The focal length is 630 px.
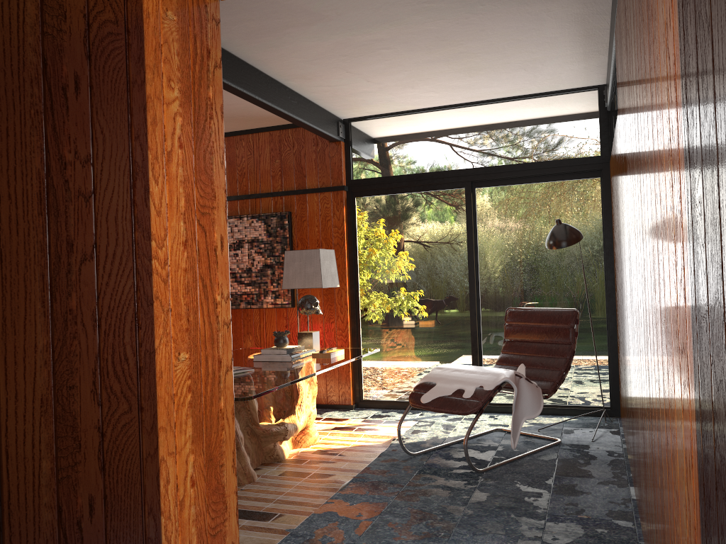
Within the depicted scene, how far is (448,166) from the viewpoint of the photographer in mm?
5304

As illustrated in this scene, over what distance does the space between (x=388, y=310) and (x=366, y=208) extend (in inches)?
36.2

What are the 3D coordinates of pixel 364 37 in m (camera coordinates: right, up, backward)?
(0.01, 1.39, -3.73)

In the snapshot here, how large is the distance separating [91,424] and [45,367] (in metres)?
0.17

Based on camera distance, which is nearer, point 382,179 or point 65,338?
point 65,338

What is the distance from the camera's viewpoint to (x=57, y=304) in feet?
3.93

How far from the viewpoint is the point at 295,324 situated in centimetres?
571

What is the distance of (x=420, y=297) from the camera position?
17.7 feet

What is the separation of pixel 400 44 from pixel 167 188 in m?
2.73

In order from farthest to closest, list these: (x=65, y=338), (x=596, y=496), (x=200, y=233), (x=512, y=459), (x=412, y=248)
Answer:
1. (x=412, y=248)
2. (x=512, y=459)
3. (x=596, y=496)
4. (x=200, y=233)
5. (x=65, y=338)

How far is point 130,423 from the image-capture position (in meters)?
1.37

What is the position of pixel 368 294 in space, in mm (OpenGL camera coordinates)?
(47, -197, -5555)

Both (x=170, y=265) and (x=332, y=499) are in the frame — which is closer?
(x=170, y=265)

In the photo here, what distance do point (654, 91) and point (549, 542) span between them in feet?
6.42

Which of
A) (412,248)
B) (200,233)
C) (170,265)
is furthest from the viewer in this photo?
(412,248)

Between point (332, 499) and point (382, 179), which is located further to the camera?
point (382, 179)

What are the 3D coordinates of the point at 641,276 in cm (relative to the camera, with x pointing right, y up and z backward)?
(95, -2, -213)

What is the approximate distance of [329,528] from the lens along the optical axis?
291cm

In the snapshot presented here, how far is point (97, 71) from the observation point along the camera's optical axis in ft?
4.33

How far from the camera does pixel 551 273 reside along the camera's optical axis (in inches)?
199

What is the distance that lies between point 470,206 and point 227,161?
2.35 meters

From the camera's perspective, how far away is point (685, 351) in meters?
1.16

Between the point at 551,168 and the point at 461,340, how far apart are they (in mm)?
1568
